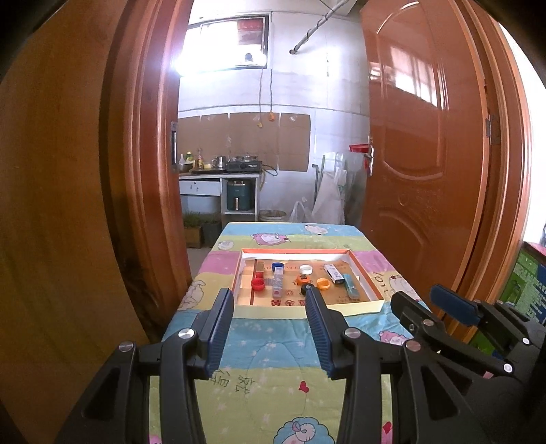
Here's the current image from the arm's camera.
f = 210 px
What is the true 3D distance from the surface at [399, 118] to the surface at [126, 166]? The surface at [399, 118] and the surface at [126, 166] sit about 1.079 metres from each other.
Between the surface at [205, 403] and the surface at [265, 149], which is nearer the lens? Weighing the surface at [265, 149] against the surface at [205, 403] for camera distance, the nearer is the surface at [205, 403].
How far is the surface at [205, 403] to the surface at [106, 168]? A straight line from the surface at [205, 403] to the surface at [106, 168] would be 0.359 metres long.
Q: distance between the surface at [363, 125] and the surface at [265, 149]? Straight-line distance, the surface at [363, 125] to the surface at [265, 149]: 1.208 metres.
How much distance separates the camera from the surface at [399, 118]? As far as I can tell, the surface at [399, 118] is 0.744 metres from the camera.
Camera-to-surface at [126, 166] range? The surface at [126, 166] lies at roughly 0.237 metres from the camera.
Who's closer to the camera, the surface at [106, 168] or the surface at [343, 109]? Between the surface at [106, 168] and the surface at [343, 109], the one more in the foreground is the surface at [106, 168].
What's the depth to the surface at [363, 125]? The distance between the lens and the surface at [363, 125] is 2.025 metres.
